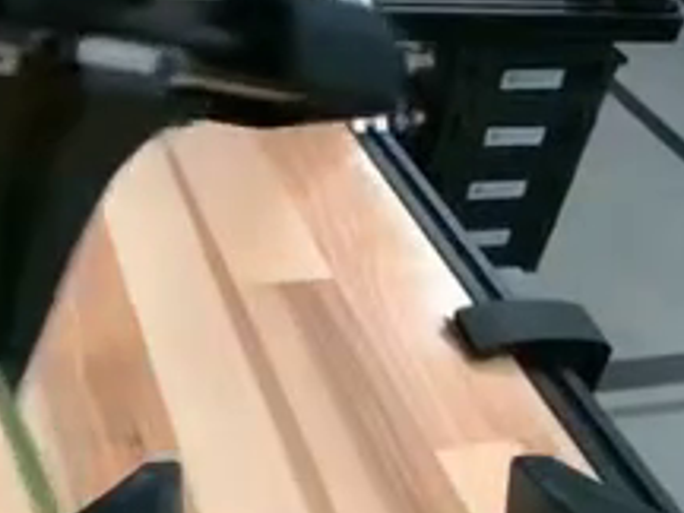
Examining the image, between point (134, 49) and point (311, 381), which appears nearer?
point (134, 49)

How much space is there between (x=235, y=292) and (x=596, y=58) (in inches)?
15.03

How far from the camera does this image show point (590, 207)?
2.25 meters

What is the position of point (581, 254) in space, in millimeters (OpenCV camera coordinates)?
(469, 1, 2084)

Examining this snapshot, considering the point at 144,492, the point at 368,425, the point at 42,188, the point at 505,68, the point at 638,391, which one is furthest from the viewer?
the point at 638,391

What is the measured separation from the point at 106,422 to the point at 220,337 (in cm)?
6.4

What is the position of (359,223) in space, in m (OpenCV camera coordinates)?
(0.007, -0.014, 0.470)

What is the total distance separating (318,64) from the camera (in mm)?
244

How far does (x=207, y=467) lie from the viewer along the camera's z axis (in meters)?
0.33

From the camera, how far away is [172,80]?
0.766ft

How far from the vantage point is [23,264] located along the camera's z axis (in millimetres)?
221

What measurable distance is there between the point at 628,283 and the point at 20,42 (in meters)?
1.93

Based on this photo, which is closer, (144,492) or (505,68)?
(144,492)

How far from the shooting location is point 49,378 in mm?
352

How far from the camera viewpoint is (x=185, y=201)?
460 mm

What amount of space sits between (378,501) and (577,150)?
0.46 metres

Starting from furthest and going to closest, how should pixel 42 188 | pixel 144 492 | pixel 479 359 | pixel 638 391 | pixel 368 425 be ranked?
1. pixel 638 391
2. pixel 479 359
3. pixel 368 425
4. pixel 42 188
5. pixel 144 492

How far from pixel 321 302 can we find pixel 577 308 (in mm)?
106

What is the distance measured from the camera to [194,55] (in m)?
0.24

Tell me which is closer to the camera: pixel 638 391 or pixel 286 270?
pixel 286 270

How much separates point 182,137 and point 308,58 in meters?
0.28

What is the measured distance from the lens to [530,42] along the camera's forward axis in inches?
26.55

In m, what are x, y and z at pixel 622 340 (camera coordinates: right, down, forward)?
(0.497, 0.153, 1.872)
